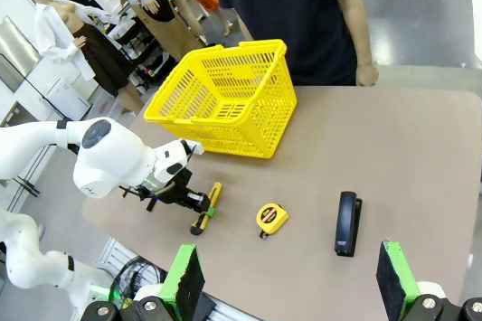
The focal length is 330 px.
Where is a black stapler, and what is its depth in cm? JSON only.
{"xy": [350, 205], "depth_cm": 58.7}
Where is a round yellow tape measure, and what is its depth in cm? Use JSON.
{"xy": [271, 216], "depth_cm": 67.8}
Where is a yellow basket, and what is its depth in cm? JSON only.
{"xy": [227, 99], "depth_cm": 100.1}
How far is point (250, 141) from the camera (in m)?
0.72
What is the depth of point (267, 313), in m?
0.58
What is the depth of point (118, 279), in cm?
93.1
